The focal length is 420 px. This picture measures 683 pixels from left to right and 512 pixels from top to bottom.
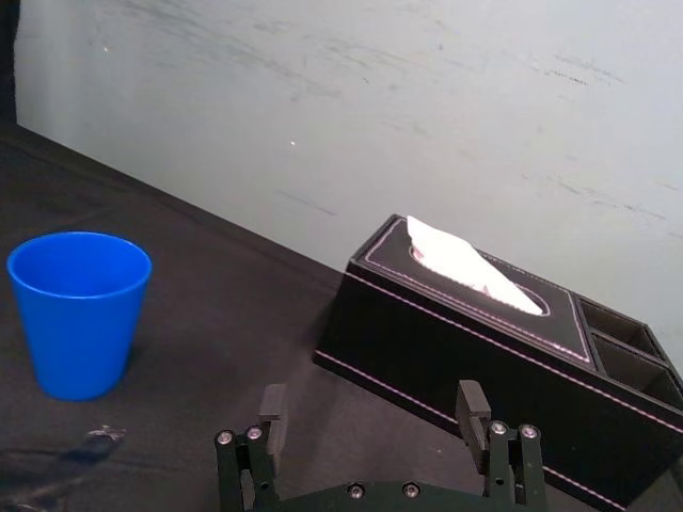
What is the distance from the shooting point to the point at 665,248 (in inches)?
22.33

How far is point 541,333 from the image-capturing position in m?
0.278

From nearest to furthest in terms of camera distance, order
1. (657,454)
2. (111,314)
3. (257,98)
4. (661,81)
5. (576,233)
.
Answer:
(111,314), (657,454), (661,81), (576,233), (257,98)

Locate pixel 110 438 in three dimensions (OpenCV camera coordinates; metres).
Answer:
(-0.127, 0.095, 0.224)

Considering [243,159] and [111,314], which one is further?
[243,159]

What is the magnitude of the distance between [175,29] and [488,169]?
1.836 feet

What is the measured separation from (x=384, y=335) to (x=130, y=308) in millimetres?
161

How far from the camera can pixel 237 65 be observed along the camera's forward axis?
680 mm

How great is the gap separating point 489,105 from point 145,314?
50.7 cm

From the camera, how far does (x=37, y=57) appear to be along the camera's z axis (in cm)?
81.0

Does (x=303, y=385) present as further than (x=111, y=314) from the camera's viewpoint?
Yes

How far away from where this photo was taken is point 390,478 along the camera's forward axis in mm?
259

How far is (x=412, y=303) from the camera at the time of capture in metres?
0.277

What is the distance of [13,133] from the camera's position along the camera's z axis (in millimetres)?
499

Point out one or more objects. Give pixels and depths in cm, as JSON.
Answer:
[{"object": "blue cup", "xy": [78, 315], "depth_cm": 19.9}, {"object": "black leather tissue box", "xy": [481, 320], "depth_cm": 26.8}]

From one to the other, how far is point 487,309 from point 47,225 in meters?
0.376

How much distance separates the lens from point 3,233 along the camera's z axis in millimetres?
343

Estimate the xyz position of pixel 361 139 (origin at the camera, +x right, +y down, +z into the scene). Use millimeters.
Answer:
(24, -192, 653)
